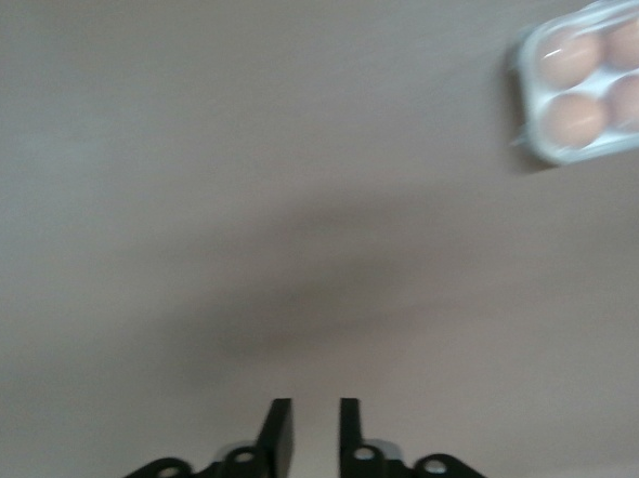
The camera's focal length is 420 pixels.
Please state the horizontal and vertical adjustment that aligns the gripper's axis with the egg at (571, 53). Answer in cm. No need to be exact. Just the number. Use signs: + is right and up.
(17, 20)

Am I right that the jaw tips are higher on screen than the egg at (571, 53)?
no

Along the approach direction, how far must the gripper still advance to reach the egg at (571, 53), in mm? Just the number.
140

